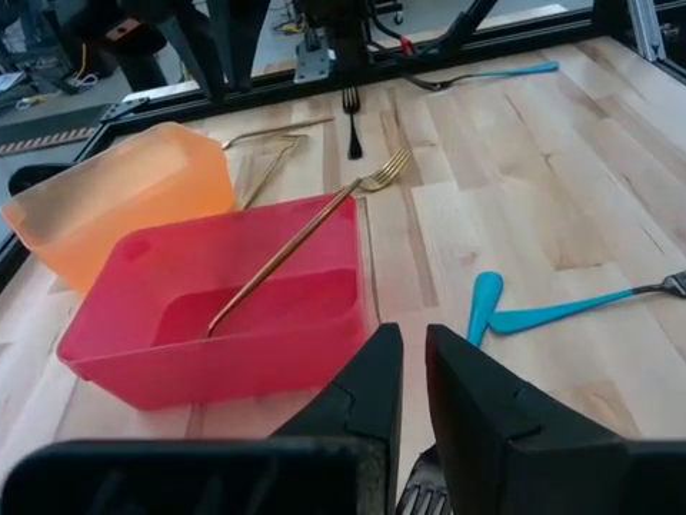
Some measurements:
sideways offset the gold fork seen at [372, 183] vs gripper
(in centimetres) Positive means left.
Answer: +1.1
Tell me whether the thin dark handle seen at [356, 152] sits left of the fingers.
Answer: yes
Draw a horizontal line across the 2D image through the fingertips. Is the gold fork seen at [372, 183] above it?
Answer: yes
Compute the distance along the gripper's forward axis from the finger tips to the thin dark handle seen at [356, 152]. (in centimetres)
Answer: 43.2
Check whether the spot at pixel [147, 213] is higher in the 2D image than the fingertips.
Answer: yes
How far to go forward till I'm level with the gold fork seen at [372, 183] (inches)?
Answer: 14.4
